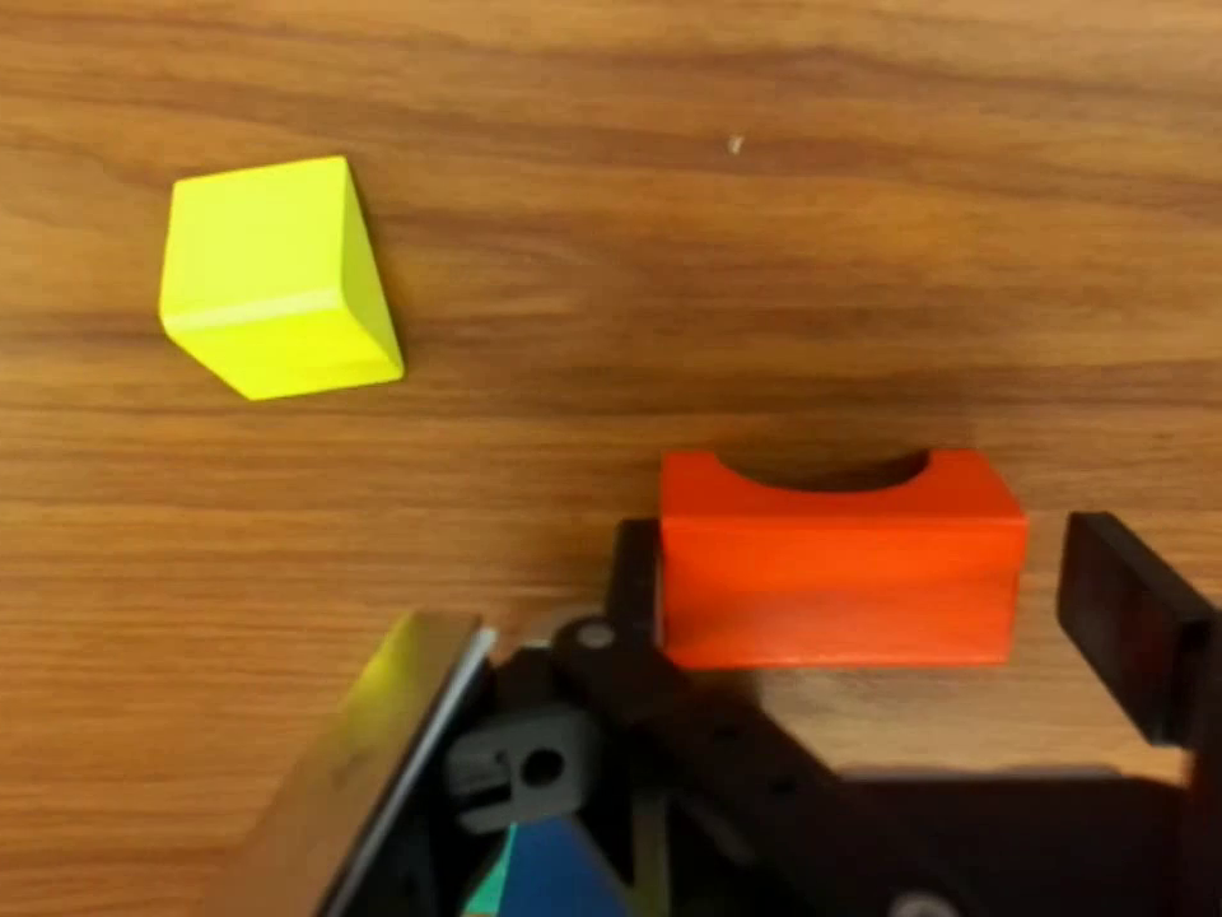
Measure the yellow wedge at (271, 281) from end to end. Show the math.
Physical size ≈ 3.9 cm
Edges: (253, 167), (290, 397)
Size in the image = √((290 − 253)² + (397 − 167)²) = 233 px
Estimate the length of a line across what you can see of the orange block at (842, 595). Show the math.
Physical size ≈ 3.0 cm
Edges: (841, 491), (843, 666)
Size in the image = √((843 − 841)² + (666 − 491)²) = 175 px
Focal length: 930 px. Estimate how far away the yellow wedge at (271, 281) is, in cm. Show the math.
Distance from the camera = focal length × physical size / size in the image = 930 × 3.9 / 233 = 15.6 cm
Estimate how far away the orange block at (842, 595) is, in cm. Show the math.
Distance from the camera = focal length × physical size / size in the image = 930 × 3.0 / 175 = 15.9 cm
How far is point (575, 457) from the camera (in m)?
0.175
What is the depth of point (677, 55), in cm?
14.9
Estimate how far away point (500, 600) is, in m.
0.186
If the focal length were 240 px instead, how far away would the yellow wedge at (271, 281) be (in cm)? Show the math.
Distance from the camera = focal length × physical size / size in the image = 240 × 3.9 / 233 = 4.0 cm
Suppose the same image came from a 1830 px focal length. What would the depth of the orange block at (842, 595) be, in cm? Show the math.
Distance from the camera = focal length × physical size / size in the image = 1830 × 3.0 / 175 = 31.4 cm
